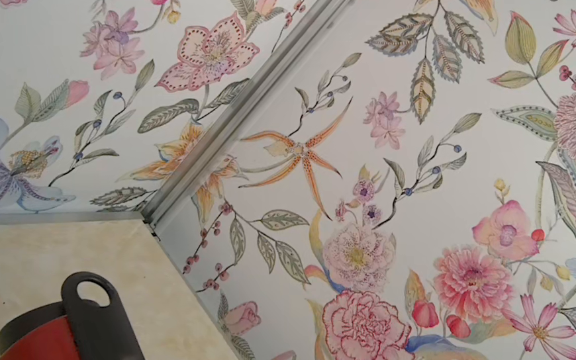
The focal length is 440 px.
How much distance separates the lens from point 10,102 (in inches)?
21.54

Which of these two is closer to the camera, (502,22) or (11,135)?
(11,135)

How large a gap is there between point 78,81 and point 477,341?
0.648 meters

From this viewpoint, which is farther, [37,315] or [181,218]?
[181,218]

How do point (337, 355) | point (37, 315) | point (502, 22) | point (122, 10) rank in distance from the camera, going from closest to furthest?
point (37, 315)
point (122, 10)
point (502, 22)
point (337, 355)

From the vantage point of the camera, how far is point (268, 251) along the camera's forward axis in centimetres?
82.3

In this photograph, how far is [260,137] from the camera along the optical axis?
0.841 m

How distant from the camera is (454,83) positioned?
0.695 m

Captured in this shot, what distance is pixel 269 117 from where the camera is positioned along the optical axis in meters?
0.835

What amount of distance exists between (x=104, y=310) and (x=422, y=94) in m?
0.561

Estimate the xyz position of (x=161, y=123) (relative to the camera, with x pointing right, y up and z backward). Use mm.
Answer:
(-195, 88, -750)

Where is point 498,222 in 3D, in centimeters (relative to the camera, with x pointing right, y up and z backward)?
(33.1, -6.2, -65.9)

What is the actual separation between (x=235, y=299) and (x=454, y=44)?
0.569 metres

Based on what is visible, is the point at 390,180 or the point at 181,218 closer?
the point at 390,180

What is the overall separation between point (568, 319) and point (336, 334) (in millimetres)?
361

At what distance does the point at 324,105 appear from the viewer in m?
0.791

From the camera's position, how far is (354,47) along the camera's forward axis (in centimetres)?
77.2

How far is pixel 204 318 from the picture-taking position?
0.759 meters

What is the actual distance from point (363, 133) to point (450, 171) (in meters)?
0.160

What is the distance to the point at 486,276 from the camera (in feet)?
2.181

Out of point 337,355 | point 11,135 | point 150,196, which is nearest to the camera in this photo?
point 11,135

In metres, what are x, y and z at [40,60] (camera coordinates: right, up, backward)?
(-0.264, 0.125, -0.530)

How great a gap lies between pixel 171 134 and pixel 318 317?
14.98 inches
